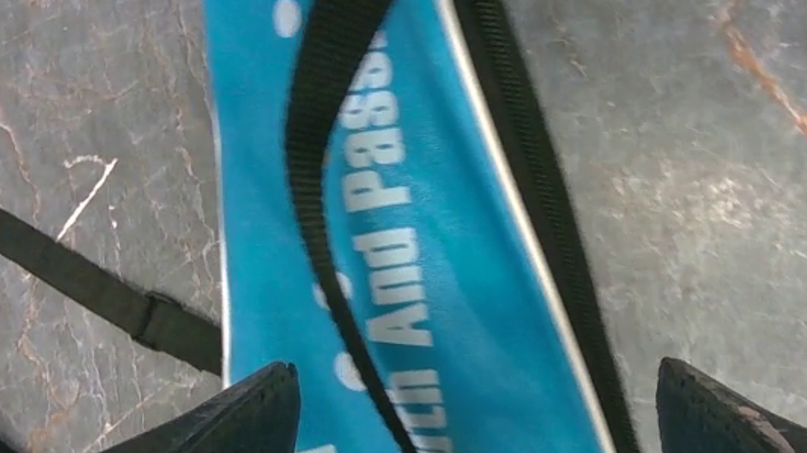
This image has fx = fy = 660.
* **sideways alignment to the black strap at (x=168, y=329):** left: 5.2 inches
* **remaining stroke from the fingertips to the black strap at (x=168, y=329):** 3.4 inches
